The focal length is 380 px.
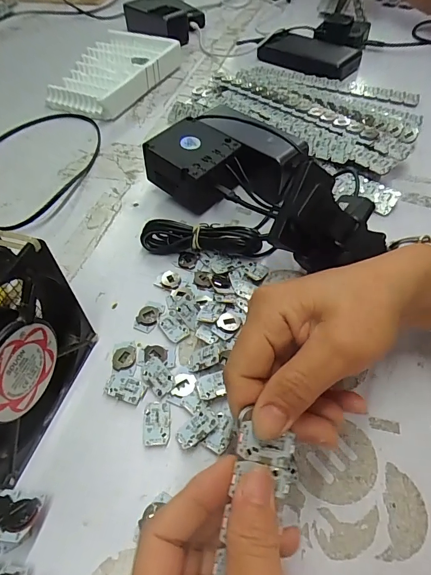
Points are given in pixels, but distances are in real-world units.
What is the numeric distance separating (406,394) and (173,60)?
24.06 inches

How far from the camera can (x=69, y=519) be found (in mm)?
233

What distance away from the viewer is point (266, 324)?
0.193m

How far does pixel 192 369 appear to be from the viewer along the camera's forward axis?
28.6 cm

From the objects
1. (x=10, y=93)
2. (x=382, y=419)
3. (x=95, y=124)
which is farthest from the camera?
(x=10, y=93)

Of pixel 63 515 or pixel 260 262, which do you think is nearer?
pixel 63 515

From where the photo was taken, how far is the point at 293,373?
0.182 metres

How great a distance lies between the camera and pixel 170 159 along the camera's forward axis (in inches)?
14.38

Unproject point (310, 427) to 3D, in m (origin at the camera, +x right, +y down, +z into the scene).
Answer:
(0.049, 0.072, 0.194)

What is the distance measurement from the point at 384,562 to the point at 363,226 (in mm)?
219

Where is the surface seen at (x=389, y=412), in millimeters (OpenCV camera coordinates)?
(123, 88, 265)

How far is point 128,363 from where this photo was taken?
293mm

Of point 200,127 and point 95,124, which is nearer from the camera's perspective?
point 200,127

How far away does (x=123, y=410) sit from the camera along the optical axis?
0.892ft

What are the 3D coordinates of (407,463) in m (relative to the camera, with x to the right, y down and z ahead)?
(0.125, 0.114, 0.245)

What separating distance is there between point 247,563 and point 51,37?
0.952 m

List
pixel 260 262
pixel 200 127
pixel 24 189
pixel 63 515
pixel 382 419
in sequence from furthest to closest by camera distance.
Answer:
pixel 24 189, pixel 200 127, pixel 260 262, pixel 382 419, pixel 63 515

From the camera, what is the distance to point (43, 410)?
0.878 feet

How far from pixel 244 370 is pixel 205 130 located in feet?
0.962

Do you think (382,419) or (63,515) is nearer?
(63,515)

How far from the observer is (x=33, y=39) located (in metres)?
0.778

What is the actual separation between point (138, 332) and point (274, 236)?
14.2 centimetres

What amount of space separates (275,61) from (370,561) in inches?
26.16
